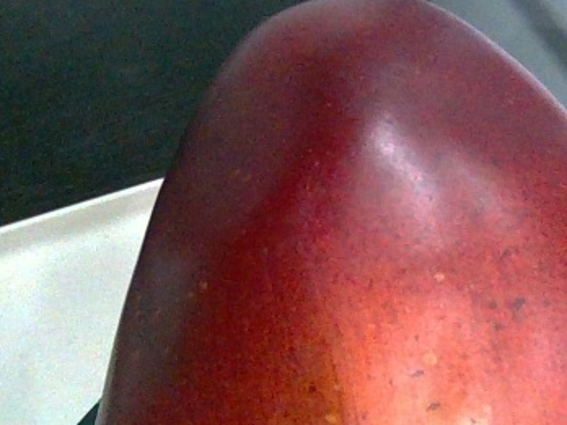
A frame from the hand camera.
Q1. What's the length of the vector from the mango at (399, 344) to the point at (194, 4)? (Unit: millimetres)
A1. approx. 311mm

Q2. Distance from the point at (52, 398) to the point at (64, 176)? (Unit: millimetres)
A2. approx. 100mm

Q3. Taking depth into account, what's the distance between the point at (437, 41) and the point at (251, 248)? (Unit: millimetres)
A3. approx. 33mm

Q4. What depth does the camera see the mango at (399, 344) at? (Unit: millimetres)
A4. approx. 58mm

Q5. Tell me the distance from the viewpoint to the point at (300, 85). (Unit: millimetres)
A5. approx. 72mm

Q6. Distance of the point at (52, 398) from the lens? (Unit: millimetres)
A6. approx. 227mm

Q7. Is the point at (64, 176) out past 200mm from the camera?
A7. yes

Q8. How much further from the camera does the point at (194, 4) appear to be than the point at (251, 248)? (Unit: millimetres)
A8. approx. 277mm

